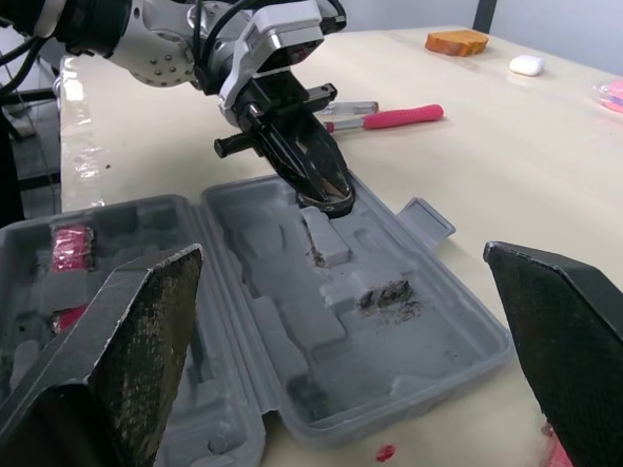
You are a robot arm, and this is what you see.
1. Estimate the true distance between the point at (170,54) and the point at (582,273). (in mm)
Roughly 314 mm
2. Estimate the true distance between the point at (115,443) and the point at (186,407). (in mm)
Roughly 138 mm
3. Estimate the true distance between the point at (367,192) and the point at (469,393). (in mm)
Roughly 147 mm
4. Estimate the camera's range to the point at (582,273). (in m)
Roughly 0.071 m
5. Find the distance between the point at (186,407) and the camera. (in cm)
Roughly 18.5 cm
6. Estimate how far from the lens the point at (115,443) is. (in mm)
Roughly 59 mm
